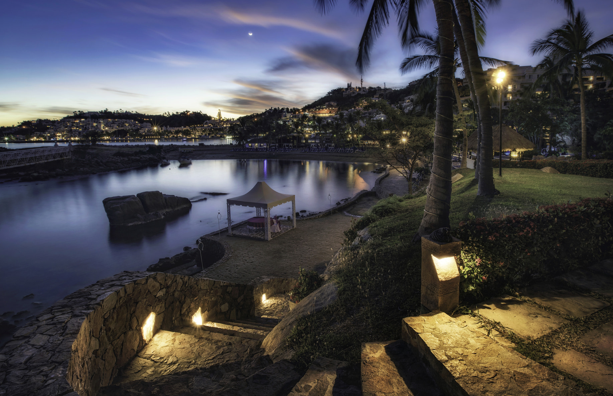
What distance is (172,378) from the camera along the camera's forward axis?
4.32m

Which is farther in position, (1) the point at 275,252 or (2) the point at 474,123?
(2) the point at 474,123

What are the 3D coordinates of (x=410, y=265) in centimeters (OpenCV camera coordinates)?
(190, 125, 522)

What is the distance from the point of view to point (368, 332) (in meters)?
4.04

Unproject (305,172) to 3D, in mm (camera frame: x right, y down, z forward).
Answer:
(-122, -5111, 58543)

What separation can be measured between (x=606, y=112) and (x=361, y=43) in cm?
4147

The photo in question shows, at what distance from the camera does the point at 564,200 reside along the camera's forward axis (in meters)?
8.43

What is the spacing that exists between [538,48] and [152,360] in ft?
92.3

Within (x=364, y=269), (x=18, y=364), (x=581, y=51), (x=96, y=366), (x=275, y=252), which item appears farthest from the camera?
(x=581, y=51)

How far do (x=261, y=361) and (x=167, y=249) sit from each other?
16.7 m

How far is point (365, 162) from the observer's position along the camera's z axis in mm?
68197

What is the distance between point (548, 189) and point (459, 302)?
993 cm

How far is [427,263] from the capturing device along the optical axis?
3.71 meters

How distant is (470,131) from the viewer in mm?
26636

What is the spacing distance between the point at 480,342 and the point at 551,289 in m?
2.72

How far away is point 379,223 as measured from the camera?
9020 millimetres

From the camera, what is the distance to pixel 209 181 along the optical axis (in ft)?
169

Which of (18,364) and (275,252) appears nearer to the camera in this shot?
(18,364)

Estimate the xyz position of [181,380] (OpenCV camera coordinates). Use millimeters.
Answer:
(-1813, 2673, 4195)

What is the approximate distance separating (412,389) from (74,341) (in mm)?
4145

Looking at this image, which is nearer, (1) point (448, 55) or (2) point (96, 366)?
(2) point (96, 366)

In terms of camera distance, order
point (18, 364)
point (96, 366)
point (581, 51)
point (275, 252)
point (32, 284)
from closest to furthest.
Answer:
point (18, 364)
point (96, 366)
point (275, 252)
point (32, 284)
point (581, 51)

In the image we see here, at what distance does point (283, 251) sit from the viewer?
12.8 meters
